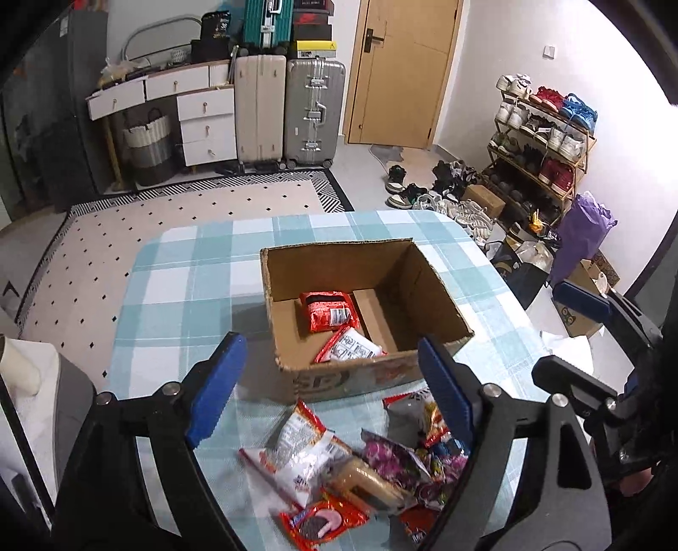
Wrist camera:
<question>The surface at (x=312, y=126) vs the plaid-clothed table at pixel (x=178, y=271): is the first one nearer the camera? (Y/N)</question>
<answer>N</answer>
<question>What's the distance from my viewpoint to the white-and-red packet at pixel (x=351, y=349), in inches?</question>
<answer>13.9 inches</answer>
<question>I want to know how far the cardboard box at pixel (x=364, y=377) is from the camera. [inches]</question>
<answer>10.8 inches</answer>
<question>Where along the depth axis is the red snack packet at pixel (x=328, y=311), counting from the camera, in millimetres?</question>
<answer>388 millimetres</answer>
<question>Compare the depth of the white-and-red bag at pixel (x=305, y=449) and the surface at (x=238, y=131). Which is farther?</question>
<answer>the surface at (x=238, y=131)</answer>
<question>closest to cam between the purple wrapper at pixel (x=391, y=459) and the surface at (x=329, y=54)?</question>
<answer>the purple wrapper at pixel (x=391, y=459)</answer>
